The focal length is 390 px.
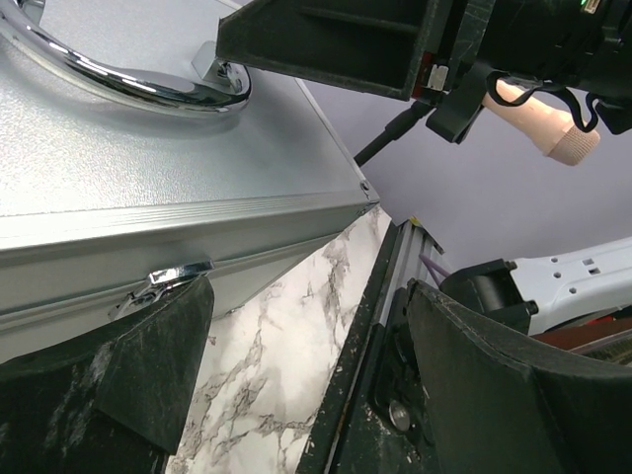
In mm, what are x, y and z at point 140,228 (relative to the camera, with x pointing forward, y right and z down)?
(110, -51, -4)

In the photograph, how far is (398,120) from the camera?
497 mm

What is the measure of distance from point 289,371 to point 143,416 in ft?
0.761

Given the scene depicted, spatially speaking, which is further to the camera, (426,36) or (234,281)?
(234,281)

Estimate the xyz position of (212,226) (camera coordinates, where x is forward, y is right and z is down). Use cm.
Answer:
(13.4, -3.7, -0.5)

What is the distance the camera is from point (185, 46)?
16.8 centimetres

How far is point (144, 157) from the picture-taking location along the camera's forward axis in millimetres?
122

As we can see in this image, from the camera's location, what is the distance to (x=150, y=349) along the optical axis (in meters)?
0.105

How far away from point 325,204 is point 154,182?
0.279ft

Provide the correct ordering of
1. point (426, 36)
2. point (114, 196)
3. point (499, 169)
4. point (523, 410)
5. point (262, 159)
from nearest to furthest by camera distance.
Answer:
1. point (523, 410)
2. point (114, 196)
3. point (426, 36)
4. point (262, 159)
5. point (499, 169)

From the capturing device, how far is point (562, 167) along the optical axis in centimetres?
58.2

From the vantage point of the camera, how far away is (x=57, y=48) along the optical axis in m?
0.105

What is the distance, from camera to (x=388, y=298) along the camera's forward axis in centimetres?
50.1

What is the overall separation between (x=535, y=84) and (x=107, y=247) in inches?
7.39

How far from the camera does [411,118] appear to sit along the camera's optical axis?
0.490 meters

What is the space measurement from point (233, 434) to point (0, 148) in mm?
229

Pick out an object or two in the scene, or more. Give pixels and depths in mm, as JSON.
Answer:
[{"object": "silver latch", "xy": [163, 276], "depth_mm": 141}]

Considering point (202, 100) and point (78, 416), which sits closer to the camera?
point (78, 416)
